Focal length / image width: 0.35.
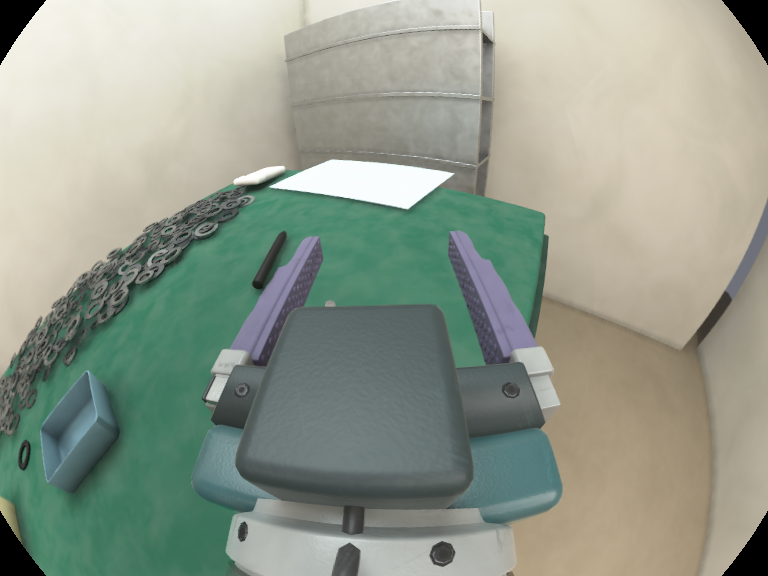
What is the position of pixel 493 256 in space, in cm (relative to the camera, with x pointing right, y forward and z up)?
(15.9, 36.4, 4.6)

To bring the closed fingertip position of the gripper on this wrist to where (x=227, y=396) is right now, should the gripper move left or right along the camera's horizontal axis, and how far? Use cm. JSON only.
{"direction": "left", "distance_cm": 4.1}

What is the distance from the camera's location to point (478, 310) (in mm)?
106

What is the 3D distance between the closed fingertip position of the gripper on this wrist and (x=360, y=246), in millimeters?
237

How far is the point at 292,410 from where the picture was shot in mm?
33

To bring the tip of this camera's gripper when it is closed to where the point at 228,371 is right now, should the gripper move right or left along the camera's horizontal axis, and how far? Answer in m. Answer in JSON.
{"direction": "left", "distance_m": 0.050}

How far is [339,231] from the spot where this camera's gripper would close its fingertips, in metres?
0.290

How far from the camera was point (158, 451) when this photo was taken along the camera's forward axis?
15.9 cm

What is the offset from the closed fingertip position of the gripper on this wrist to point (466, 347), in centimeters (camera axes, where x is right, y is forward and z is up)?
(8.1, 8.4, -8.6)

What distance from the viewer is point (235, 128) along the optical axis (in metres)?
1.023

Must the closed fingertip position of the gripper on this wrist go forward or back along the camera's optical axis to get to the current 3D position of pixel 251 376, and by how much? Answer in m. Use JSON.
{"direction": "back", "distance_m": 0.103}

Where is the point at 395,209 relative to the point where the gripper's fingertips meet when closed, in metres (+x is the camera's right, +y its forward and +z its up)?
(0.021, 0.327, 0.122)

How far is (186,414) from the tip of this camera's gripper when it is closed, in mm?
251

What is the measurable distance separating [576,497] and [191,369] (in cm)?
114.4

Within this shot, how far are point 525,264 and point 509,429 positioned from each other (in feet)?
1.157

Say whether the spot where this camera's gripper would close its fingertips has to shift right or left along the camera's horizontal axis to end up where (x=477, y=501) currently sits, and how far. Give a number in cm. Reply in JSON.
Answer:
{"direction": "right", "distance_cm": 1.7}

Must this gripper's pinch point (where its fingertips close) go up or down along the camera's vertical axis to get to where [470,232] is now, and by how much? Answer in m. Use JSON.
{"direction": "up", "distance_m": 0.064}

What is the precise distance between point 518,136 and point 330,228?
3.298 feet

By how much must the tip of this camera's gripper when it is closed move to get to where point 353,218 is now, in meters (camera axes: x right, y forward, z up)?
(-0.056, 0.307, 0.099)

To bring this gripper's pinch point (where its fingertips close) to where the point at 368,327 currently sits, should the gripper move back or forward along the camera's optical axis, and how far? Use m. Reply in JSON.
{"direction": "back", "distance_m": 0.120}
